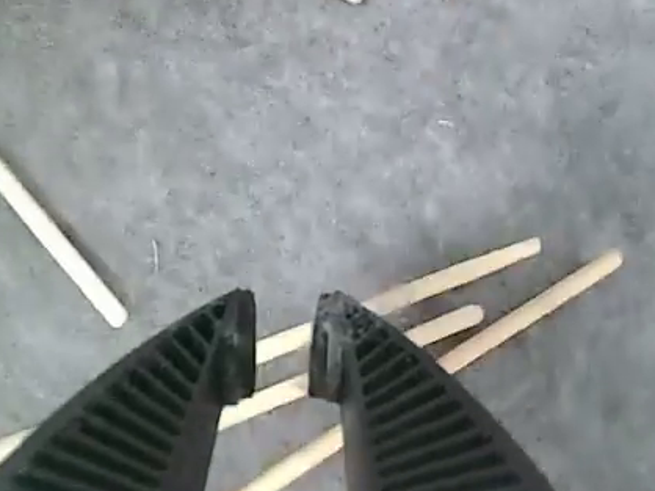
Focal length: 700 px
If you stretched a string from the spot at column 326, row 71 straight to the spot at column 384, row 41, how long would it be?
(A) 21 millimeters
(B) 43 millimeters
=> (A) 21 millimeters
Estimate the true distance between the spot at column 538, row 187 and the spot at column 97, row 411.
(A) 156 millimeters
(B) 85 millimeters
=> (A) 156 millimeters
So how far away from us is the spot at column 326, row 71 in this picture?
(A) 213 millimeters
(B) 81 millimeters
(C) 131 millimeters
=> (A) 213 millimeters
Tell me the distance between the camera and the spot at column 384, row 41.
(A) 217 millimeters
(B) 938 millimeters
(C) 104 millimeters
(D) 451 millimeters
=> (A) 217 millimeters
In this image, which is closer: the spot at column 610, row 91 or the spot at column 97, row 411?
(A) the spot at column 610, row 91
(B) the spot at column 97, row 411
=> (B) the spot at column 97, row 411
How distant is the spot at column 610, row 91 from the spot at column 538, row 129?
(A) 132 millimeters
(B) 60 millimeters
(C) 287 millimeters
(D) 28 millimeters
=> (D) 28 millimeters
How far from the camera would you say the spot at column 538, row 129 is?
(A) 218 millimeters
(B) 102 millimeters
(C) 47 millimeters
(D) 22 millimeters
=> (A) 218 millimeters
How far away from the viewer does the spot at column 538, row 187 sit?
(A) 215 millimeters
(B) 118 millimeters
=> (A) 215 millimeters
